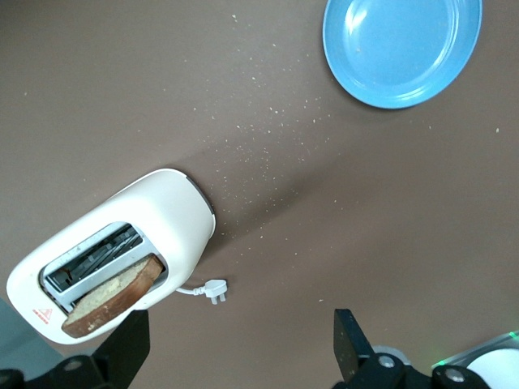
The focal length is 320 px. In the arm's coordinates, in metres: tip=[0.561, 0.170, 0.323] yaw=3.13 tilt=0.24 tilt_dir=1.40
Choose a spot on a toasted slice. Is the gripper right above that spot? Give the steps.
Toasted slice: pixel (117, 293)
Where the gripper would land: (263, 169)
Error right in the picture ~ -0.134 m
Error up in the picture ~ -0.069 m
Picture right, in the arm's axes = (cos(yaw), sin(yaw)) = (cos(3.13), sin(3.13)) = (-1.000, 0.012)
Picture up, in the arm's axes = (-sin(yaw), cos(yaw)) = (-0.012, -1.000)
Move = error right * picture right + error up * picture up = -0.134 * (-1.000, 0.012) + (-0.069) * (-0.012, -1.000) = (0.135, 0.067) m
New position = tip + move = (0.561, 0.170) + (0.135, 0.067) = (0.696, 0.237) m
Distance to move = sqrt(0.135**2 + 0.067**2) = 0.151 m
Lined up (within 0.02 m)? 0.151 >= 0.02, so no
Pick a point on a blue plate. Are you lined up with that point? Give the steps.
Blue plate: pixel (395, 52)
Where the gripper would land: (263, 169)
Error right in the picture ~ 0.181 m
Error up in the picture ~ 0.162 m
Picture right, in the arm's axes = (cos(yaw), sin(yaw)) = (cos(3.13), sin(3.13)) = (-1.000, 0.012)
Picture up, in the arm's axes = (-sin(yaw), cos(yaw)) = (-0.012, -1.000)
Move = error right * picture right + error up * picture up = 0.181 * (-1.000, 0.012) + 0.162 * (-0.012, -1.000) = (-0.183, -0.160) m
New position = tip + move = (0.561, 0.170) + (-0.183, -0.160) = (0.378, 0.010) m
Distance to move = sqrt((-0.183)**2 + (-0.160)**2) = 0.243 m
Lined up (within 0.02 m)? 0.243 >= 0.02, so no
